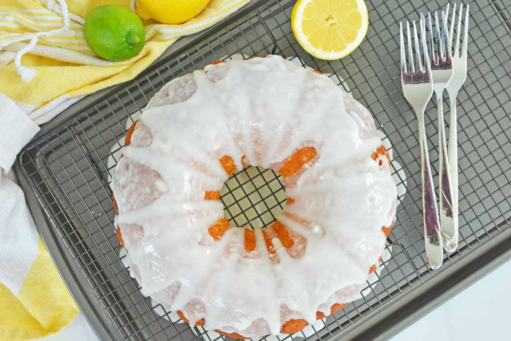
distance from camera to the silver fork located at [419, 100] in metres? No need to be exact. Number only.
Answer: 0.57
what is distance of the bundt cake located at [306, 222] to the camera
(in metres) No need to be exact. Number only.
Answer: 0.50
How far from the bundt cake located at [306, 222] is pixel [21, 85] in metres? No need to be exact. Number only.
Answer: 0.28
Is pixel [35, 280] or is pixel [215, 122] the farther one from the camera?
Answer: pixel [35, 280]
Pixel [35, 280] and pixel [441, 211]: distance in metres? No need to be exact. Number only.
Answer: 0.37
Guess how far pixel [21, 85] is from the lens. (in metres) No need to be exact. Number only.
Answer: 0.56
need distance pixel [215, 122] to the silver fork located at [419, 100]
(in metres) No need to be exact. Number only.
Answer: 0.19
